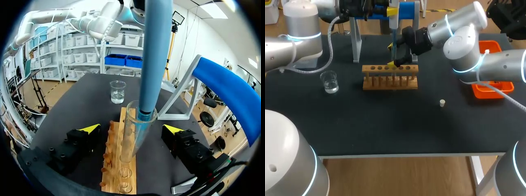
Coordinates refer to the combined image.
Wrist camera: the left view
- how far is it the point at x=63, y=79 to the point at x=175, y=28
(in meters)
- about 3.267 meters
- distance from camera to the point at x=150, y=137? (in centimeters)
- about 25.3 centimeters
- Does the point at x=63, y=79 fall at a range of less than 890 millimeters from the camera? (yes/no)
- no
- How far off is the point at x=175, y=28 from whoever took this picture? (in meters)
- about 1.176 meters
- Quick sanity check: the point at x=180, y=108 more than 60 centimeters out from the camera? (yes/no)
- no
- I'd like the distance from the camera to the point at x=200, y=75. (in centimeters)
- about 17.5 centimeters
